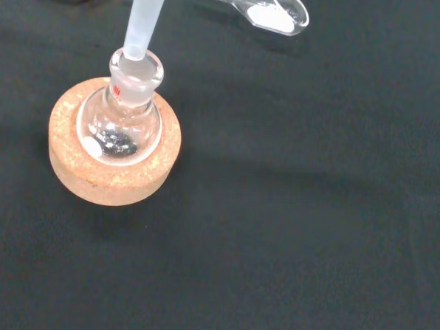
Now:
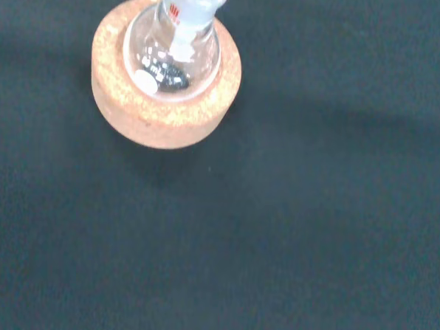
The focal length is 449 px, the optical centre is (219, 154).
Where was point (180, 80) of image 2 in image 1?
[127, 148]
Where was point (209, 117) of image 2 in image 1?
[150, 179]
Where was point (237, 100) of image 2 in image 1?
[177, 164]
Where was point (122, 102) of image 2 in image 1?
[73, 167]
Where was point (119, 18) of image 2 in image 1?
[75, 96]
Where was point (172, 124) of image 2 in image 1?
[116, 185]
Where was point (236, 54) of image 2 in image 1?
[177, 126]
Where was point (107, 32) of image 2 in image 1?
[64, 108]
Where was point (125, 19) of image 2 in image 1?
[81, 97]
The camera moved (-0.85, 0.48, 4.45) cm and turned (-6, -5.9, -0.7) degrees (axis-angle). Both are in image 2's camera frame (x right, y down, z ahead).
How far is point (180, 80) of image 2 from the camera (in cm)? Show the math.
Same point in image 1: (127, 148)
Lens distortion: small
Without the rotation = (127, 148) rotated by (6, 5.9, 0.7) degrees = (174, 100)
Parallax in y = 100 - 80 = 20 px
Pixels from centre = 100 - 154 = -54 px
Depth = (focal length × move down - pixels from centre × move ahead) / parallax = (449 × 0.48 - (-54) × 4.45) / 20 = (215.52 - (-240.3)) / 20 = 455.82 / 20 = 22.8 cm
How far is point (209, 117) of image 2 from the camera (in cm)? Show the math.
Same point in image 1: (150, 179)
Lens distortion: small
Without the rotation = (150, 179) rotated by (6, 5.9, 0.7) degrees = (197, 131)
Parallax in y = 131 - 117 = 14 px
Pixels from centre = 131 - 154 = -23 px
Depth = (focal length × move down - pixels from centre × move ahead) / parallax = (449 × 0.48 - (-23) × 4.45) / 14 = (215.52 - (-102.35)) / 14 = 317.87 / 14 = 22.7 cm
